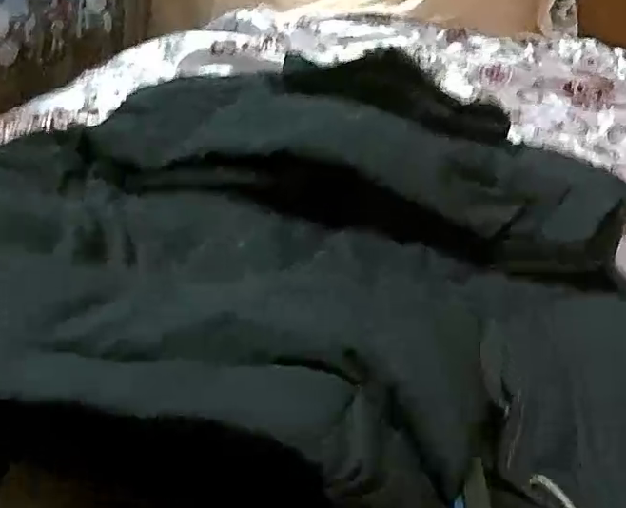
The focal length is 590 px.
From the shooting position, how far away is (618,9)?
1.571 meters

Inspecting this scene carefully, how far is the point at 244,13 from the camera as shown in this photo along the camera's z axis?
1045 millimetres

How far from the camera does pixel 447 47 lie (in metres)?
1.290

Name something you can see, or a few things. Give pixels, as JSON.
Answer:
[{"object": "jacket", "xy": [214, 270]}]

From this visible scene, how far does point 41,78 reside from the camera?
1.237m

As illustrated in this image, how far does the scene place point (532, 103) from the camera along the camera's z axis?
891 mm

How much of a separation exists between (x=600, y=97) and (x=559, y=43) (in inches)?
26.20

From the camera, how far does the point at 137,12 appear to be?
1610 millimetres

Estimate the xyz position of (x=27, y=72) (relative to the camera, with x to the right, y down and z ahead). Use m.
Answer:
(-0.659, -0.423, 1.187)

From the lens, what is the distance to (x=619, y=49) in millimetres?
1480

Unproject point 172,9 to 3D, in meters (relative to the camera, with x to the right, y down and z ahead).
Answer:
(-0.436, -0.735, 1.627)

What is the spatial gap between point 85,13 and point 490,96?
1.014 m

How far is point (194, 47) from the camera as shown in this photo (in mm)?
879
